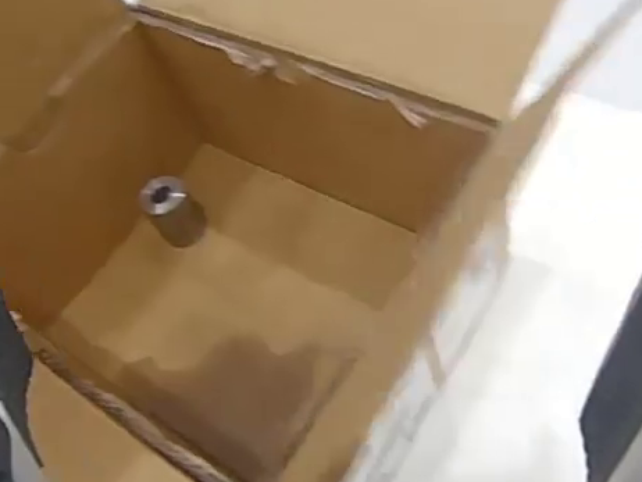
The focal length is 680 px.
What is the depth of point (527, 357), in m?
0.458
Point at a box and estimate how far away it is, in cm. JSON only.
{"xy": [320, 57], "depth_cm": 43.3}
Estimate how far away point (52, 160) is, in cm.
50.2
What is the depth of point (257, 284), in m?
0.534
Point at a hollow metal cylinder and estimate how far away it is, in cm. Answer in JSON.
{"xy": [166, 200], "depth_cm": 54.0}
